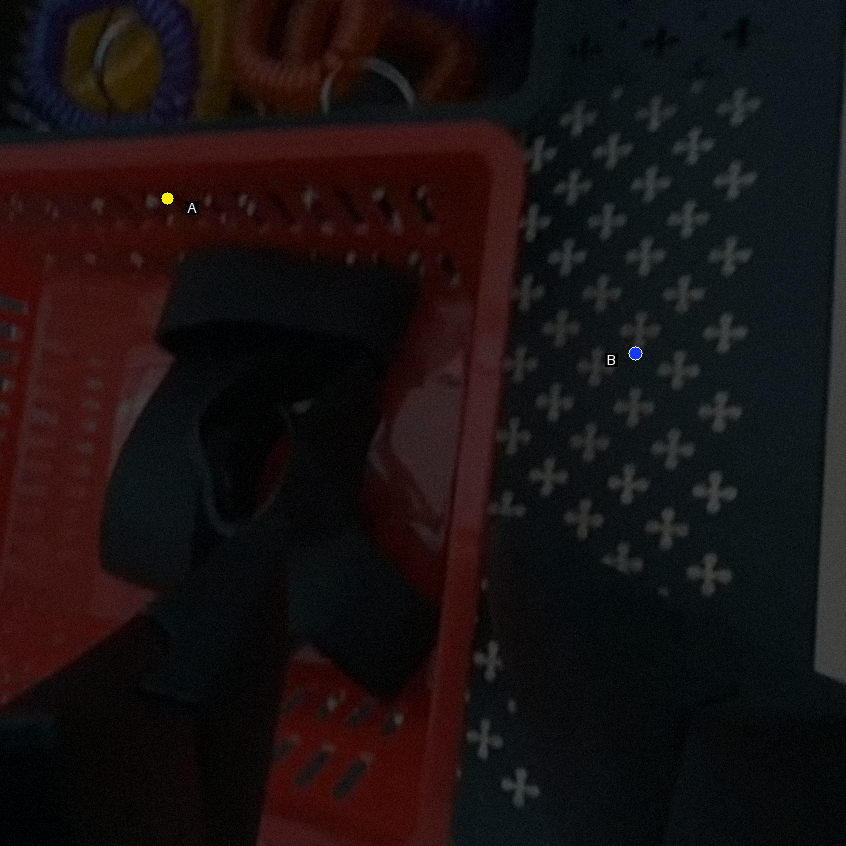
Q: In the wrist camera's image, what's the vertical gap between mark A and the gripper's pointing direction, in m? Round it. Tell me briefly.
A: Looks like 0.04 metres up.
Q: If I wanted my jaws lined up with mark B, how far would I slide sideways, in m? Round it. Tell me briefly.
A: From here, 0.05 metres right.
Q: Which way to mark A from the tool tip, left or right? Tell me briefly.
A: Left, I think.
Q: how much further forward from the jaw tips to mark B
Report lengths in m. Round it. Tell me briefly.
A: Around 0.06 metres to go.
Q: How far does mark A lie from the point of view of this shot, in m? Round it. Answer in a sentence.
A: Its depth is about 0.15 metres.
